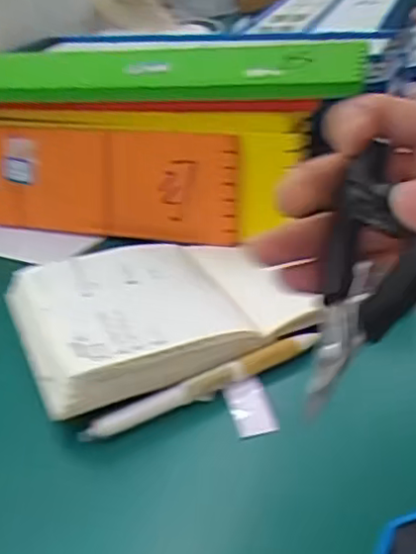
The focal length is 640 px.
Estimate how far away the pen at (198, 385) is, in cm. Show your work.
Edges: (79, 439), (318, 338)
True span parallel to the image plane ≈ 14.4 cm
Span in pixels = √((318 − 79)² + (439 − 338)²) = 259 px
Depth = focal length × true span ÷ span in pixels = 640 × 14.4 ÷ 259 = 35.6 cm
